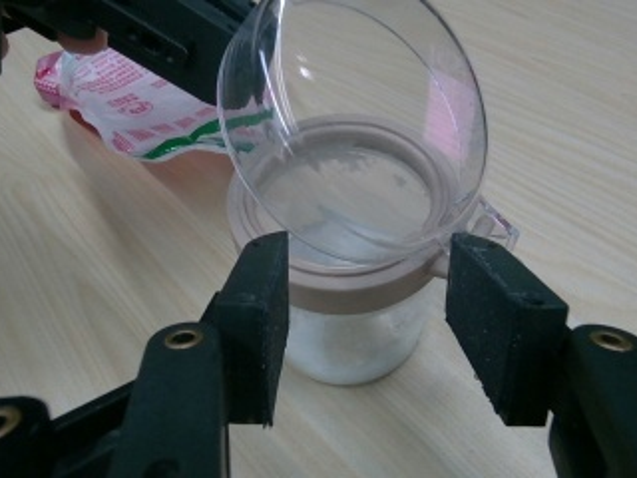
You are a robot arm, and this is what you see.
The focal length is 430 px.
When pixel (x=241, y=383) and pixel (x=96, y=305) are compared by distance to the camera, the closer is pixel (x=241, y=383).
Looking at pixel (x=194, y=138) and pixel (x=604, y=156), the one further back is pixel (x=604, y=156).
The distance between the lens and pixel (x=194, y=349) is 65 millimetres.
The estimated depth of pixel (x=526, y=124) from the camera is 299 millimetres.
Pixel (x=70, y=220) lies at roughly 272 millimetres from the camera.
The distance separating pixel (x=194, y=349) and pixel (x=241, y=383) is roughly 12 millimetres.
